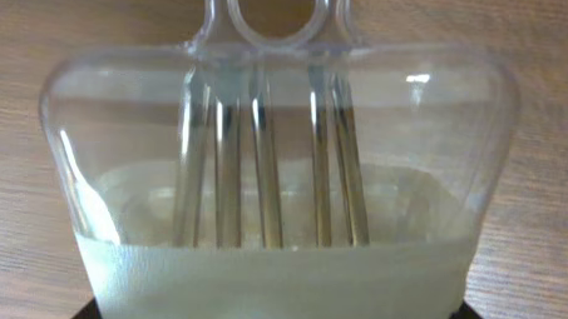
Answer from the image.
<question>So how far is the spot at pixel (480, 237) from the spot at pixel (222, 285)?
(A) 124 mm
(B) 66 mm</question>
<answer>A</answer>
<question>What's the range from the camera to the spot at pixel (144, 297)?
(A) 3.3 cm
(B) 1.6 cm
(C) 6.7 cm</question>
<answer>C</answer>
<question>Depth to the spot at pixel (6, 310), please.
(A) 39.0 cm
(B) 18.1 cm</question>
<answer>B</answer>
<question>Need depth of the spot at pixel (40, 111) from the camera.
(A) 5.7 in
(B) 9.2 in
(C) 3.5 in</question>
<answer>A</answer>
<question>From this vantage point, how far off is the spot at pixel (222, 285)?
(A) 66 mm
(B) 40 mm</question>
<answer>A</answer>
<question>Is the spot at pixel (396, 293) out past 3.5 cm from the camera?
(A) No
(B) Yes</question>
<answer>B</answer>
